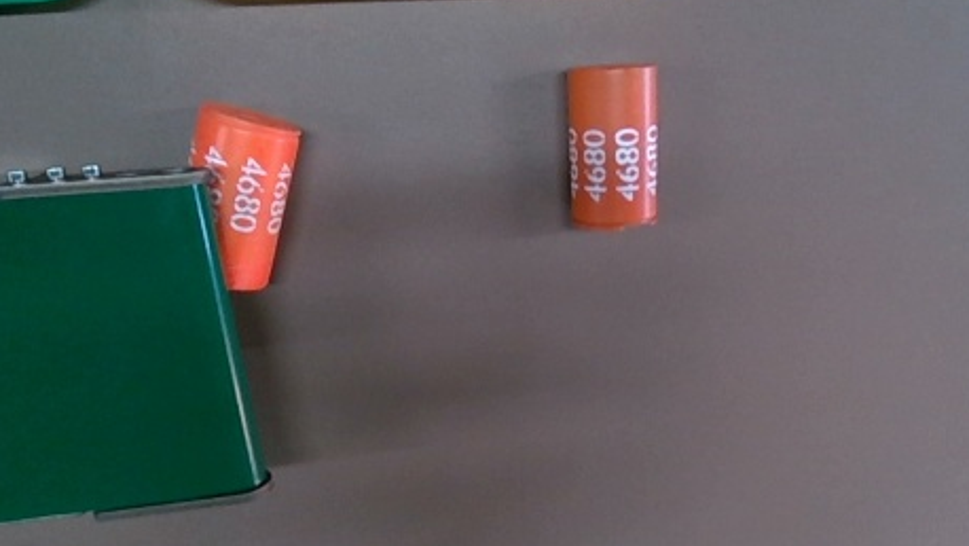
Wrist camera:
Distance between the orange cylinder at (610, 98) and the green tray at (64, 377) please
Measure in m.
About 0.286 meters apart.

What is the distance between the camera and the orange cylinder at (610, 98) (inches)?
I'd say 15.8 inches.

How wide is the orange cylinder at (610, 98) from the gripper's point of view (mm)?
44 millimeters or so.

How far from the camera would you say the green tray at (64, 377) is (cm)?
About 36.7 centimeters from the camera.

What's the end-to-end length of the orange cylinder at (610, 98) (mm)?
It's 78 millimeters long.

